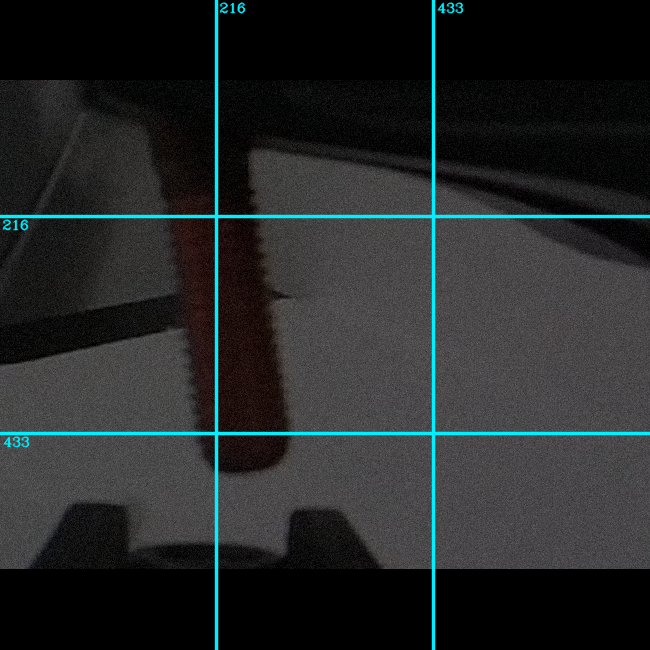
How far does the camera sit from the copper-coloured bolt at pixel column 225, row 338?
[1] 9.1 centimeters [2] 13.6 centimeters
1
